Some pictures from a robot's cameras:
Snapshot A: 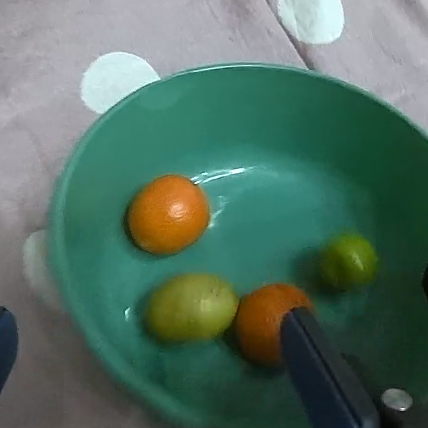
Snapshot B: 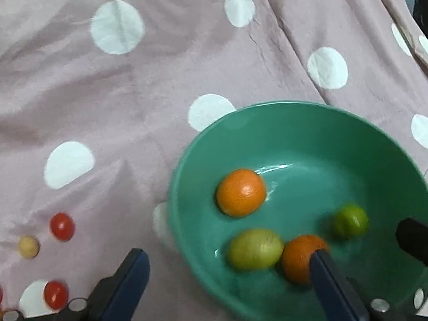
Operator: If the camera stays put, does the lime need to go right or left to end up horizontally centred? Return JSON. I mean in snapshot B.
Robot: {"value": "left"}
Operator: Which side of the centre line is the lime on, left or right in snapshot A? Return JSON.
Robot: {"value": "right"}
